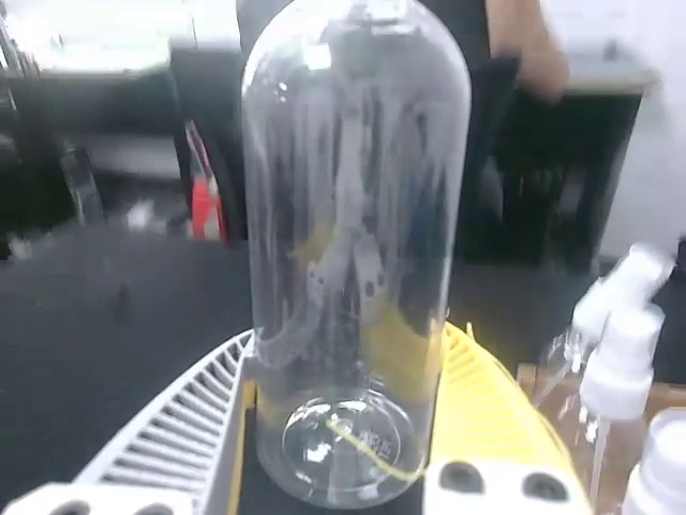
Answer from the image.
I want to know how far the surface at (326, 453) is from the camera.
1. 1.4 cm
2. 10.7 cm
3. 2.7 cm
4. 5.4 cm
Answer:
2.
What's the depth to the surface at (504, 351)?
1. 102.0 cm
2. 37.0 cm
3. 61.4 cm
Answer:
2.
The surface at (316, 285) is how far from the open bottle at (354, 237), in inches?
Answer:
0.5 in
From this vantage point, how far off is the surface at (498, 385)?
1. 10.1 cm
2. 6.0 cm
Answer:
1.
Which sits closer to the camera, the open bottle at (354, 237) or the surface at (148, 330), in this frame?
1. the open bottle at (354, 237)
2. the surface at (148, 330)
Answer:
1.
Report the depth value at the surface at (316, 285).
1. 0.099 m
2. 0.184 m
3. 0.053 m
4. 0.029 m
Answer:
1.
